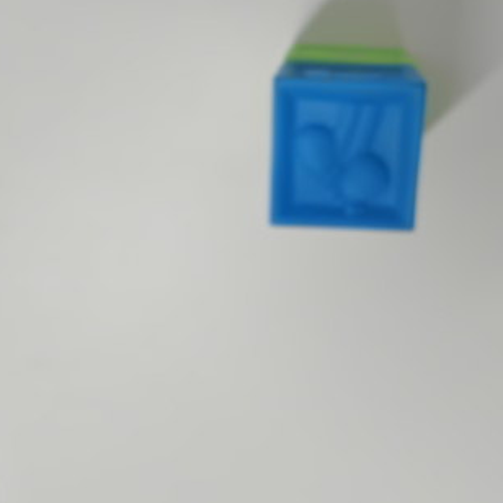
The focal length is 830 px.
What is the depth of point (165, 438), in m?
0.448
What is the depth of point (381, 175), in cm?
29.8
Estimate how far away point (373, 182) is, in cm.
29.8
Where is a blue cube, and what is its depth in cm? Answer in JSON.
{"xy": [348, 103], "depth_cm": 29.0}
